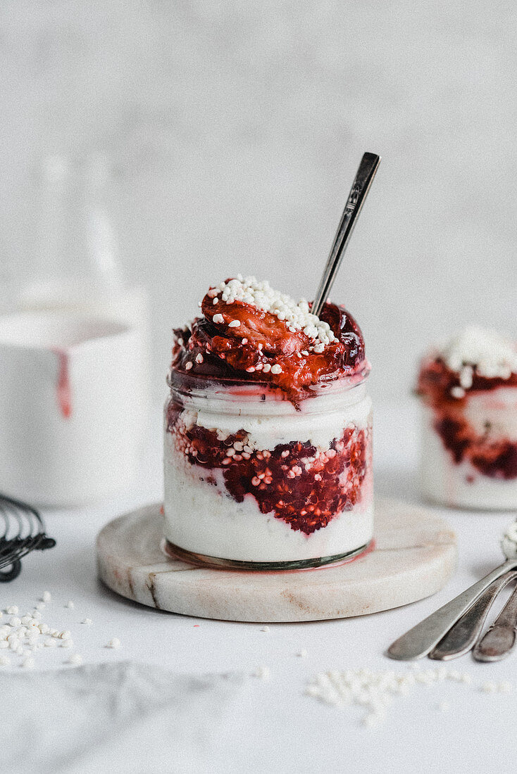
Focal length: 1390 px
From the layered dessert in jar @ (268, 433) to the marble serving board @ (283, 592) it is 6.1 centimeters.
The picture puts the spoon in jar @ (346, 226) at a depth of 55.3 centimeters.
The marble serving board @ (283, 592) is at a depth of 53.4 centimeters.
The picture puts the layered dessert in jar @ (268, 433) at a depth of 53.8 centimeters.
